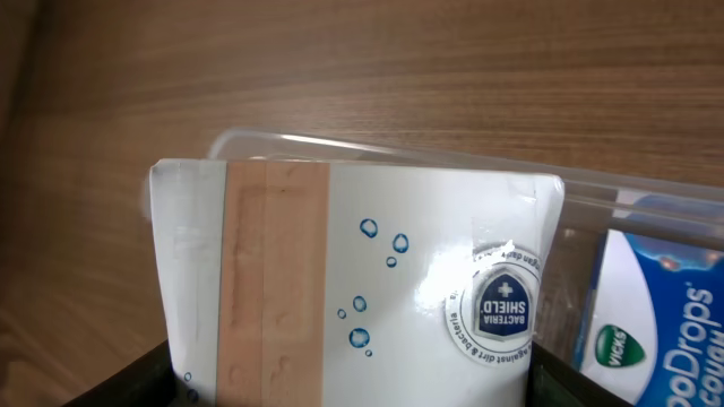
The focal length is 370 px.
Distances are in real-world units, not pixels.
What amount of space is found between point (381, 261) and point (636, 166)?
0.213m

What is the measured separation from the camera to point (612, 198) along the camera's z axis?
21.3 cm

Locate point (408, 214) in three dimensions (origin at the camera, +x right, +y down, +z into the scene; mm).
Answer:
(10, 2, 71)

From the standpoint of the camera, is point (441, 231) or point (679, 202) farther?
point (679, 202)

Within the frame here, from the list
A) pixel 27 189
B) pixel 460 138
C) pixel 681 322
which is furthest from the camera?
pixel 27 189

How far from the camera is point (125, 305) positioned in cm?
38.2

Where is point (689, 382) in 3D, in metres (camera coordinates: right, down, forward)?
(0.136, 0.075, 0.150)

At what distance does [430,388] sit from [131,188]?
0.442 meters

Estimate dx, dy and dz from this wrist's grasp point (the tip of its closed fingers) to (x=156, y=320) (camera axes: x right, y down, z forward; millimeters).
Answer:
(-199, 82, 264)

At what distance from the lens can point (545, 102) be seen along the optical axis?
239 millimetres

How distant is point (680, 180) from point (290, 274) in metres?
0.234

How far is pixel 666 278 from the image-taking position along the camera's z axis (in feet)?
0.510

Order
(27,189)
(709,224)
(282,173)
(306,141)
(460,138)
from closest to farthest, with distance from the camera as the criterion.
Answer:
(282,173) < (709,224) < (460,138) < (306,141) < (27,189)

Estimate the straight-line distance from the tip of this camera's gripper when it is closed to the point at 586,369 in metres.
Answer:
0.132

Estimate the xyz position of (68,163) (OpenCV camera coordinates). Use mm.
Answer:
(-386, -52, 484)

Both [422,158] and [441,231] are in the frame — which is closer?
[441,231]

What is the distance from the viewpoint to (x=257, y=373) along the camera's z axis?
0.230ft

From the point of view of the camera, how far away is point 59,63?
546 mm

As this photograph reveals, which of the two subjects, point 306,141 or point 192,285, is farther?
point 306,141

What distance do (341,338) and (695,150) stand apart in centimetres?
23.6

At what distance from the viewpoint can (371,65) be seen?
30.4 centimetres

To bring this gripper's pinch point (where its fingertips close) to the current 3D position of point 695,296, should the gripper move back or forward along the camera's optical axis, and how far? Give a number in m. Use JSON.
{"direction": "forward", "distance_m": 0.057}

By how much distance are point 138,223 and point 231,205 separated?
0.392 metres

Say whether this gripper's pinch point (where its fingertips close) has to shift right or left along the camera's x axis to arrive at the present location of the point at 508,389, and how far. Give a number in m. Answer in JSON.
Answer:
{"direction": "right", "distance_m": 0.029}

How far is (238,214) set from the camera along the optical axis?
70 millimetres

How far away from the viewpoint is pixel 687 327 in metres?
0.152

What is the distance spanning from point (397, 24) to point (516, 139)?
0.460ft
